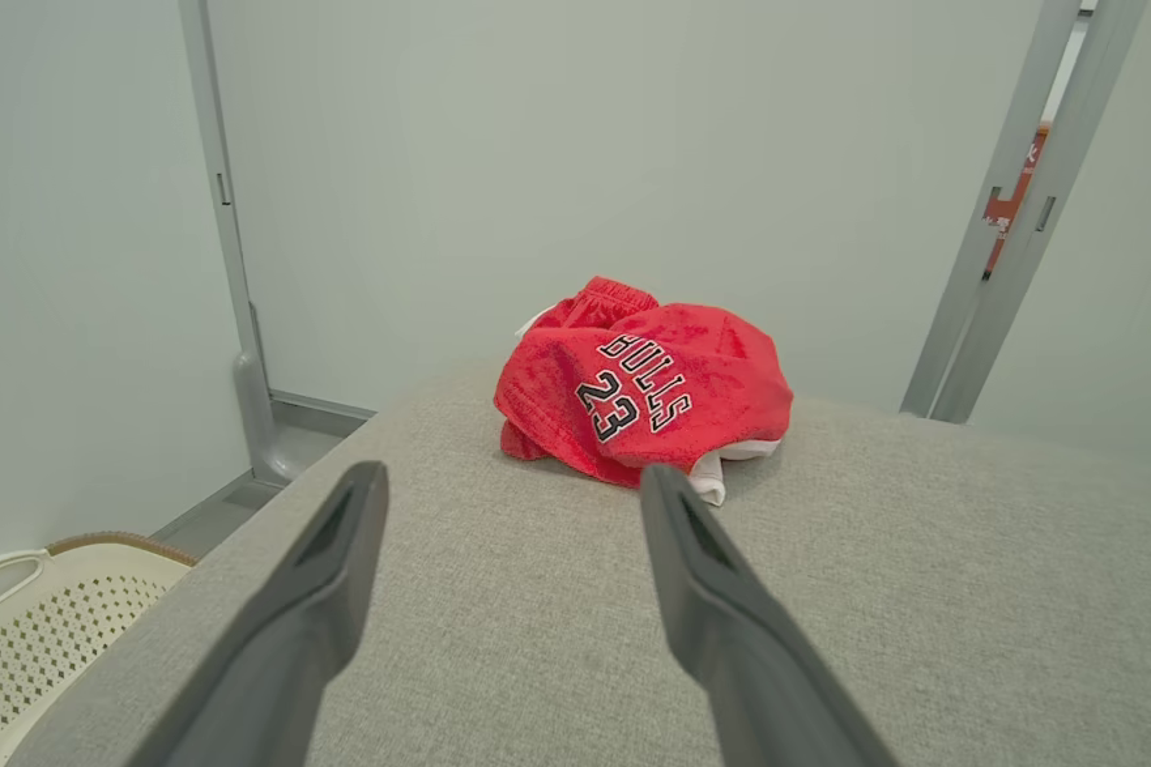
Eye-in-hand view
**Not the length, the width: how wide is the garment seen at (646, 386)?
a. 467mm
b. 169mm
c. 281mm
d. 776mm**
b

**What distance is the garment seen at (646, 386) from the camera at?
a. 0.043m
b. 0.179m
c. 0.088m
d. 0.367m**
d

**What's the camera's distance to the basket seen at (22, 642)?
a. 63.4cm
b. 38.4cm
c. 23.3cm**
a

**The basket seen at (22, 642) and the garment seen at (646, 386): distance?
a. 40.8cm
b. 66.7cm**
b

